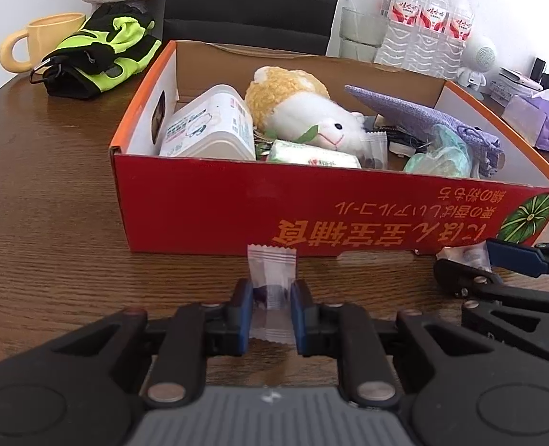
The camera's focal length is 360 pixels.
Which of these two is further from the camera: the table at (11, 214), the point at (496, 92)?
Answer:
It's the point at (496, 92).
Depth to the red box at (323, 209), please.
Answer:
Approximately 0.193 metres.
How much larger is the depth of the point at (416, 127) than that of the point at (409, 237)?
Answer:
Just about 0.076 metres.
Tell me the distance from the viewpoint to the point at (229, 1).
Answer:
That's 0.443 metres.
